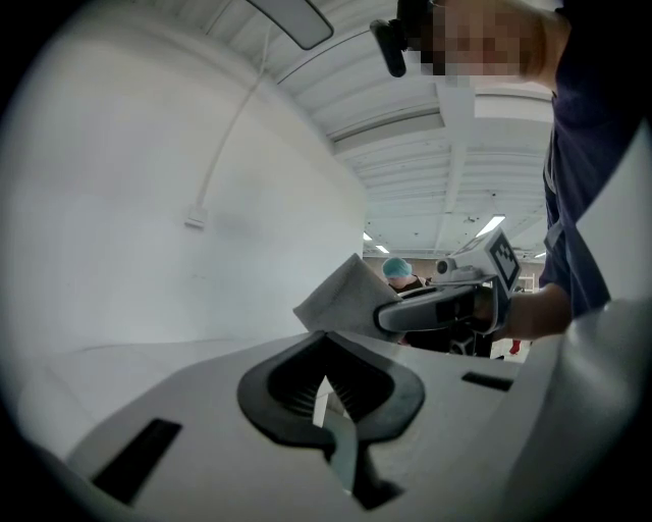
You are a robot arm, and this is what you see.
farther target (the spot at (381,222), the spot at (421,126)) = The spot at (381,222)
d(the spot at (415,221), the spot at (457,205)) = 0.99 metres
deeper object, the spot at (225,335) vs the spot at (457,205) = The spot at (457,205)
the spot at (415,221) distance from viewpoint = 3.08 metres
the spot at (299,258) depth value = 1.13 metres
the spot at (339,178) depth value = 1.61 metres
